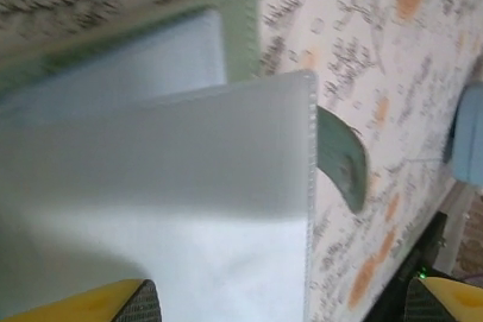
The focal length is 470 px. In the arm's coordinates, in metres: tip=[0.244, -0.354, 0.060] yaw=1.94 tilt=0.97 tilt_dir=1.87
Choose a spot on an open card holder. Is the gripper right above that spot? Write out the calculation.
Open card holder: pixel (129, 189)
Where the gripper would land: (156, 232)
Error right in the image ≈ -0.004 m
Error up in the image ≈ 0.015 m
Image right, in the arm's axes = (cos(yaw), sin(yaw)) = (cos(1.94), sin(1.94)) = (-0.361, 0.933)
Image up, in the arm's axes = (-sin(yaw), cos(yaw)) = (-0.933, -0.361)
Move = error right × image right + error up × image up = -0.004 × (-0.361, 0.933) + 0.015 × (-0.933, -0.361) = (-0.013, -0.009) m
Goal = tip + move = (0.244, -0.354) + (-0.013, -0.009) = (0.231, -0.363) m
Length of the move = √((-0.013)² + (-0.009)²) = 0.016 m
Lined up (within 0.02 m)? 0.016 < 0.02, so yes
